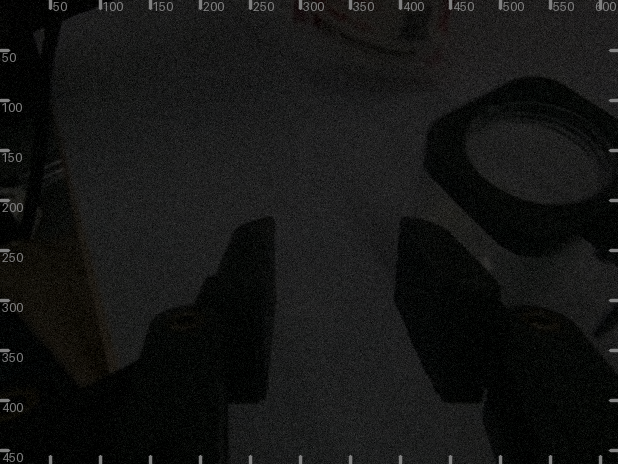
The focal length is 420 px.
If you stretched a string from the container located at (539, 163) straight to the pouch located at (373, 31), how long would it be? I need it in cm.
13.9 cm.
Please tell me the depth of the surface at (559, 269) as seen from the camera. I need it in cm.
23.0 cm.
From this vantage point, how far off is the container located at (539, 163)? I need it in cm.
26.8 cm.
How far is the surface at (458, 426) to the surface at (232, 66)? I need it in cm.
31.4 cm.
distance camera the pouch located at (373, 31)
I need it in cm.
28.5 cm.
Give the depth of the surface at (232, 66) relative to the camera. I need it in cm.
35.8 cm.
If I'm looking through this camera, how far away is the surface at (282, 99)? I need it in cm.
32.8 cm.
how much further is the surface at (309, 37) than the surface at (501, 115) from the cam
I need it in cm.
17.9 cm.
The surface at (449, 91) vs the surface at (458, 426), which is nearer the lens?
The surface at (458, 426).
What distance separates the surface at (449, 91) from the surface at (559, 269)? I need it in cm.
15.2 cm.
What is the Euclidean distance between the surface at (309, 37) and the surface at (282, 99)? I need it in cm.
7.7 cm.
